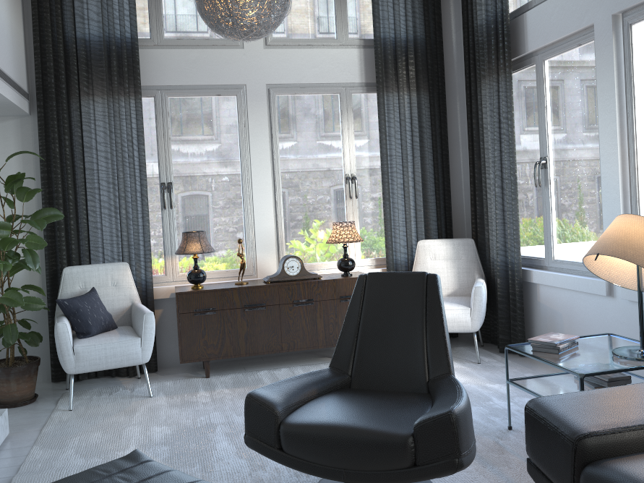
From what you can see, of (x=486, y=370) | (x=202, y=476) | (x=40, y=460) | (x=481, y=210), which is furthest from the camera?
(x=481, y=210)

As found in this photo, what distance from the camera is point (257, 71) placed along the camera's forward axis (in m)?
4.85

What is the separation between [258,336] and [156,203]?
49.6 inches

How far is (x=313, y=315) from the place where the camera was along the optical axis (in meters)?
4.52

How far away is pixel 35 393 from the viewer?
13.6 feet

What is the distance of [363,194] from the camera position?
16.8 ft

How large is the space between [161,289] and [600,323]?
2943 mm

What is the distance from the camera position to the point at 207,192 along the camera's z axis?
4815 millimetres

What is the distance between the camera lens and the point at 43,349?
4.57 meters

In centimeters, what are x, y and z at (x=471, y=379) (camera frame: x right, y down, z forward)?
(93, 86, 403)

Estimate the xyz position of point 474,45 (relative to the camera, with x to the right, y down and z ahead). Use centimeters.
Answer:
(116, -149, 484)

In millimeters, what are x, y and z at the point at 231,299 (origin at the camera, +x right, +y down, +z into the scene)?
(-617, 396, 4377)

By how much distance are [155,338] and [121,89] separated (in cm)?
180

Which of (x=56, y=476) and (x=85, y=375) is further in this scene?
(x=85, y=375)

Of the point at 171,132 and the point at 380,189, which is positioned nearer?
the point at 171,132

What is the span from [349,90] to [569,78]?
1.69 metres

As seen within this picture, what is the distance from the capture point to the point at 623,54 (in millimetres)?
3532

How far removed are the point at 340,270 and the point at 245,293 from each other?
28.8 inches

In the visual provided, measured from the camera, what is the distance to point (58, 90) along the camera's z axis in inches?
174

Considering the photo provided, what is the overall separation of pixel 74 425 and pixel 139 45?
2.68 metres

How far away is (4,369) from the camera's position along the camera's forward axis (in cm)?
390

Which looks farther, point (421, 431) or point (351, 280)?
point (351, 280)

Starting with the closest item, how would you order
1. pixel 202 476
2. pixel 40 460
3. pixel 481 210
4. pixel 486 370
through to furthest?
pixel 202 476, pixel 40 460, pixel 486 370, pixel 481 210
